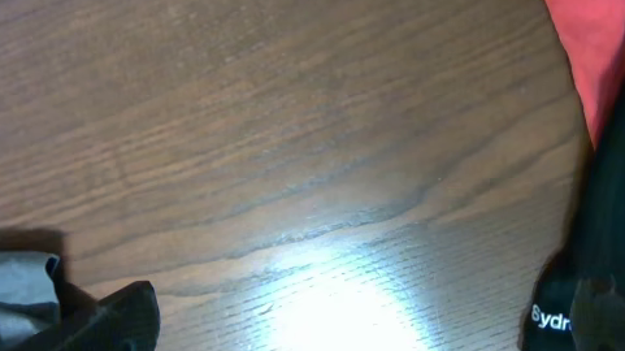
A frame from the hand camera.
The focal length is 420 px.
1. Shift the hand to face the white logo: how much over and up or down? [cm] A rough figure will do.
right: 12 and down: 12
2. Approach-axis distance from fingertips to the white logo, please. [cm] A rough figure will do. Leave out the unit.
12
